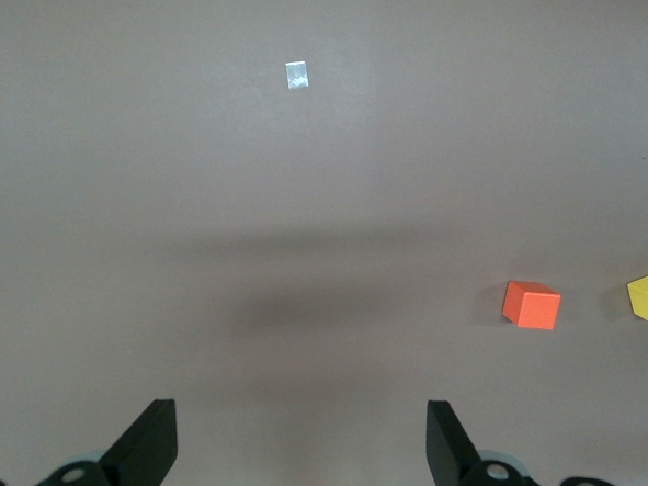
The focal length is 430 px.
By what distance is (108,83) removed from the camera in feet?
1.666

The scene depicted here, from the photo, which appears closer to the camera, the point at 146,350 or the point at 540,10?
the point at 540,10

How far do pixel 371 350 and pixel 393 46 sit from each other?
39.8 cm

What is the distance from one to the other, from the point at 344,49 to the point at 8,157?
43.0 cm

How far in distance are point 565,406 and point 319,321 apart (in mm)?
402

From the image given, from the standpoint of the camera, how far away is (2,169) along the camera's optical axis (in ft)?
1.718

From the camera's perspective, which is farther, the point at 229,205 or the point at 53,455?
the point at 53,455

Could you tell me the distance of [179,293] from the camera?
1.861ft

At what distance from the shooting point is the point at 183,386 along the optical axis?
23.52 inches

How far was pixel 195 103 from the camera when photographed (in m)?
0.517

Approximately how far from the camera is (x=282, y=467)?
634mm

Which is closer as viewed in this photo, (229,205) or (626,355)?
(229,205)

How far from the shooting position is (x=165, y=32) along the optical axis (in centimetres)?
49.8

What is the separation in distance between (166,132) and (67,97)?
12.0cm

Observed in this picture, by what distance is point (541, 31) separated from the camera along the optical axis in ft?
1.688

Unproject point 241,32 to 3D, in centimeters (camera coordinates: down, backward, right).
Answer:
(-24.8, -50.2, -9.7)

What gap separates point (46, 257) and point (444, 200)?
0.522 metres

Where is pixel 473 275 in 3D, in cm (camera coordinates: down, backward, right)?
(4.5, -58.0, 20.5)

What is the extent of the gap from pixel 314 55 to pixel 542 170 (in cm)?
32.8

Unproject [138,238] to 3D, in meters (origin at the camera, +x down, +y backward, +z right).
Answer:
(-0.005, -0.549, -0.239)

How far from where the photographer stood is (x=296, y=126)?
0.528 metres
